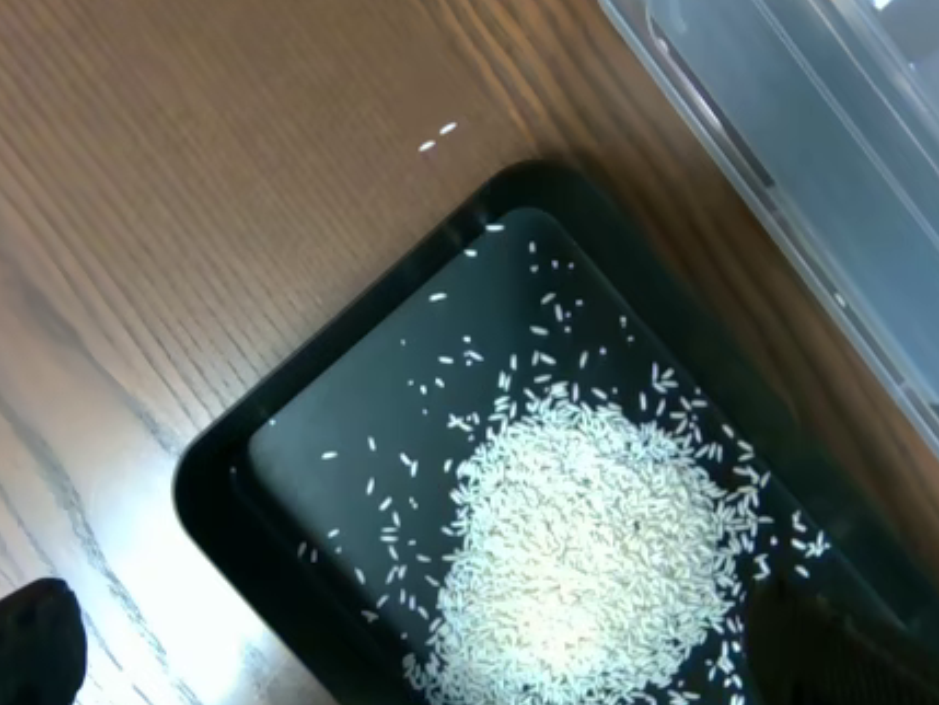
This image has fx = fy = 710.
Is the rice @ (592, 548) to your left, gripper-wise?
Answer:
No
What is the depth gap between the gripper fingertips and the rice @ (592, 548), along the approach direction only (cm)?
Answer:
Approximately 15 cm
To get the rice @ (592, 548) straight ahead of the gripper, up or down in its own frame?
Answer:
Down
